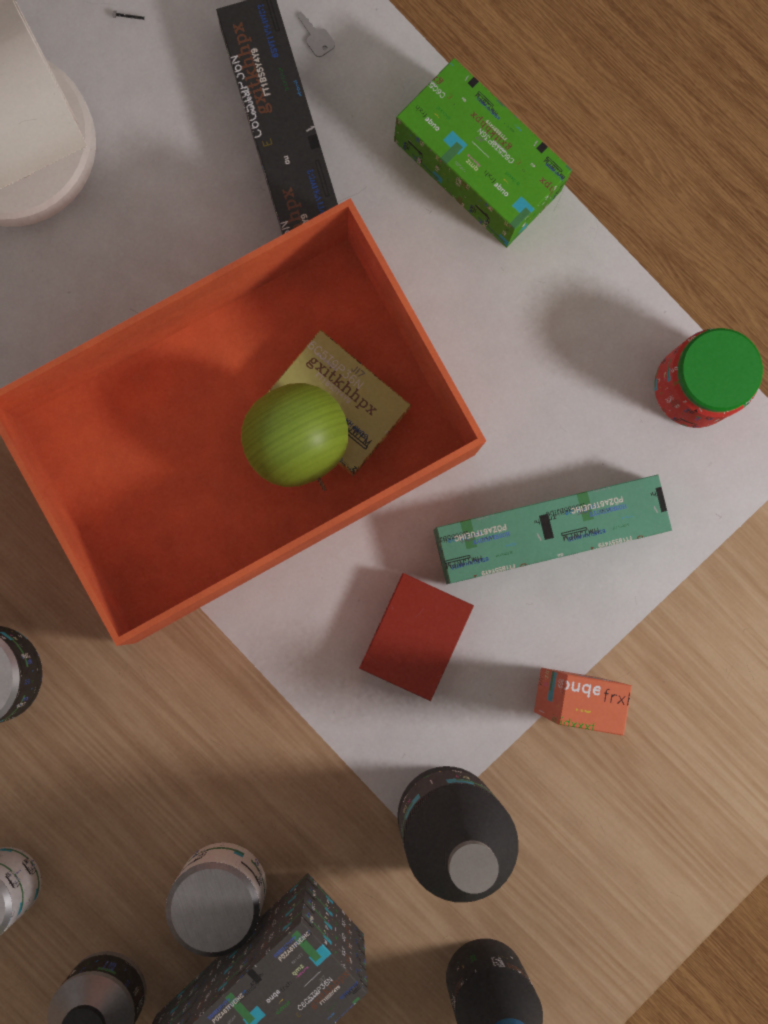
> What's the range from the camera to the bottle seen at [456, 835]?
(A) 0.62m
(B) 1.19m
(B) 1.19m
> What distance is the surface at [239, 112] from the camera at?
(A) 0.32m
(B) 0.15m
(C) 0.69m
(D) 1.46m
(D) 1.46m
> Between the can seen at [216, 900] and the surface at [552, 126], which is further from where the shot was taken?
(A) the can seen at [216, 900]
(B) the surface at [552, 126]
(B) the surface at [552, 126]
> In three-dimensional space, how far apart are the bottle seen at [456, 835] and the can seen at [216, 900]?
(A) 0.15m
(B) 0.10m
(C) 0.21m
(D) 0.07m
(C) 0.21m
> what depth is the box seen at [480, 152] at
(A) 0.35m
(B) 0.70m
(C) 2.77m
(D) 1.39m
(D) 1.39m
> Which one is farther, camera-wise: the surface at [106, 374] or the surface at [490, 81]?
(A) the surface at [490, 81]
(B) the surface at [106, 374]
(A) the surface at [490, 81]
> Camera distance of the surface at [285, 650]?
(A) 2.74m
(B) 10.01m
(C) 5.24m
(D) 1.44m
(D) 1.44m
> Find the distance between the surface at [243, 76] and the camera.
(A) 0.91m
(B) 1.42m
(B) 1.42m
